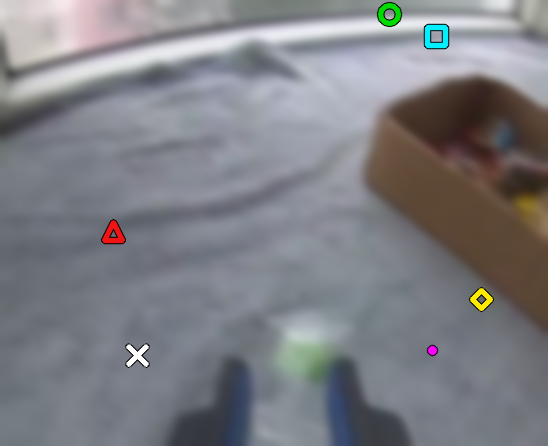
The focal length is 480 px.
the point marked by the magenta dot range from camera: 25.7 cm
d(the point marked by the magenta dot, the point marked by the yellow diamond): 5.9 cm
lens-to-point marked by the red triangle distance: 30.3 cm
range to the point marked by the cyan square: 63.7 cm
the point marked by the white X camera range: 24.0 cm
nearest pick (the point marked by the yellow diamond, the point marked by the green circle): The point marked by the yellow diamond
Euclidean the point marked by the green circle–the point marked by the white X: 59.1 cm
